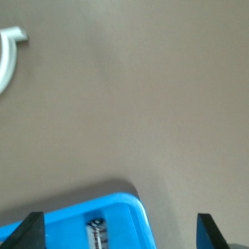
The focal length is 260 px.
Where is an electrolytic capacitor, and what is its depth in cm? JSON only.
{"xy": [96, 236], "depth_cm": 37.1}
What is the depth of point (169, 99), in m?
0.383
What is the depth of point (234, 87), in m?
0.389
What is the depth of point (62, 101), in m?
0.370
